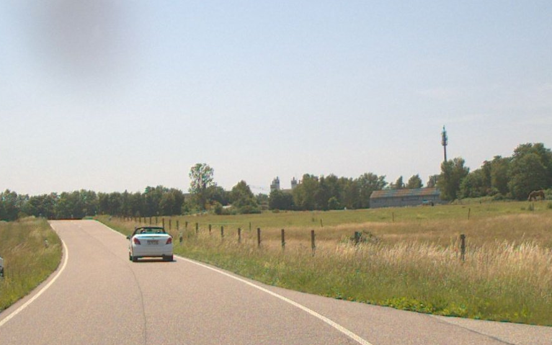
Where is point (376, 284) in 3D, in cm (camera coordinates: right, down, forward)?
(211, 227, 2118)

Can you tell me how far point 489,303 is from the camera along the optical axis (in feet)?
54.1

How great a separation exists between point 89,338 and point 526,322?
6.61 metres

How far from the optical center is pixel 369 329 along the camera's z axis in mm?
14447

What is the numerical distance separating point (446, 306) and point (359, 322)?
2754 millimetres

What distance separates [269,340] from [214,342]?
0.72m

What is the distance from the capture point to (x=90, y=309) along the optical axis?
19365 mm

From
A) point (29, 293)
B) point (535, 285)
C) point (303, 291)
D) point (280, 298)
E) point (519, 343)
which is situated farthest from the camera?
point (29, 293)

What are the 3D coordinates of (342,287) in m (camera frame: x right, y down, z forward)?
(1.43, 2.37, 21.54)

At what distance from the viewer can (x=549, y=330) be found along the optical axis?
14.1 metres

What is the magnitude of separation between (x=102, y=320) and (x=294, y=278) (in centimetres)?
827

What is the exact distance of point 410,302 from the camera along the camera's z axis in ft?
60.4

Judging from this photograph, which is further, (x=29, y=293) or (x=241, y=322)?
(x=29, y=293)

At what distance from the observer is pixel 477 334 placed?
13845 millimetres

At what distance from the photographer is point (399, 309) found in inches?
724

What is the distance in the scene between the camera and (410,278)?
21.9m

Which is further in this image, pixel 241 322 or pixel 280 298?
pixel 280 298

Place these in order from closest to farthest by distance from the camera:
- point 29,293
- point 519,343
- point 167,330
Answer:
point 519,343 < point 167,330 < point 29,293

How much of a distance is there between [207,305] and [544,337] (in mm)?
7573

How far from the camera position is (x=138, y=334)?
1421cm

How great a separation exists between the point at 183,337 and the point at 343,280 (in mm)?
8877

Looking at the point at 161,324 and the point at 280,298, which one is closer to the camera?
the point at 161,324

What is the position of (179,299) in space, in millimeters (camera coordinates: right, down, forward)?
(-2012, 2519, 20755)
